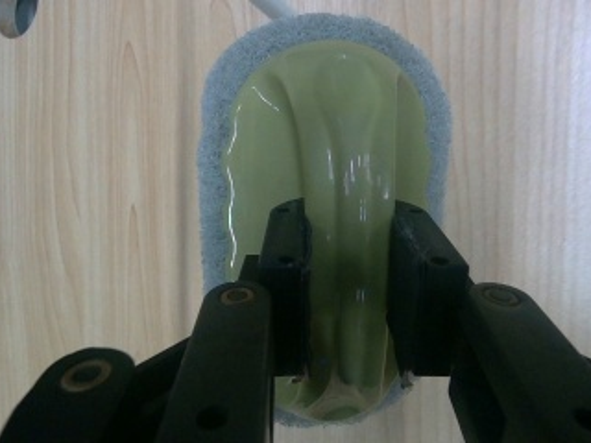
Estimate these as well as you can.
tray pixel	can't see any tray
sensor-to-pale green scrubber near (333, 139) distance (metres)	0.09
